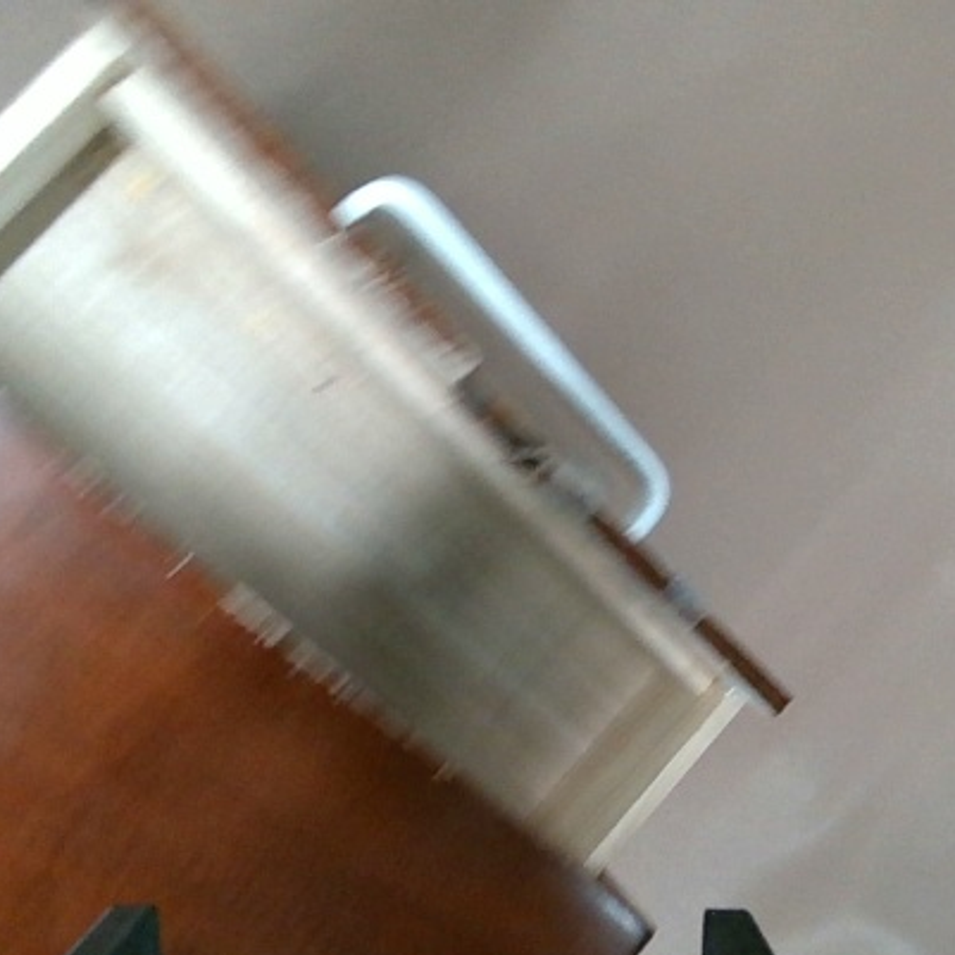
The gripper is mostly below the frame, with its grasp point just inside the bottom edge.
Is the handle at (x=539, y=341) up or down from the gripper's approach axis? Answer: up
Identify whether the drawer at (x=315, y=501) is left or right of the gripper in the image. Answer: left
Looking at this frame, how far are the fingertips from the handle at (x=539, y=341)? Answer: around 252mm
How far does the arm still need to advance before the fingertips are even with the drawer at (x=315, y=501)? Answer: around 201mm
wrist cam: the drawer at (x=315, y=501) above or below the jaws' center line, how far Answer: up 76mm
